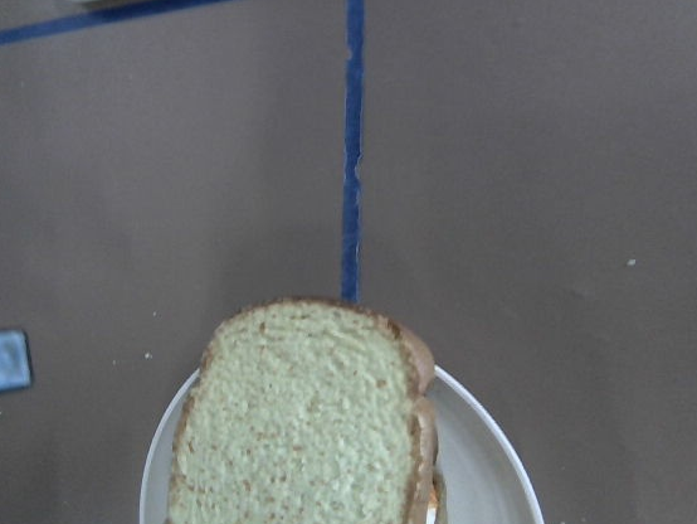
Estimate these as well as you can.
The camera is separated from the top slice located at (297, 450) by 230 mm.
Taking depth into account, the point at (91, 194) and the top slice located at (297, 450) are 216 mm apart.
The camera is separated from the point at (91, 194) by 351 mm.
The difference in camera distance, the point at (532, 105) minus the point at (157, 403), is -64 mm.
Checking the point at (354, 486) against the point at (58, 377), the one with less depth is the point at (354, 486).
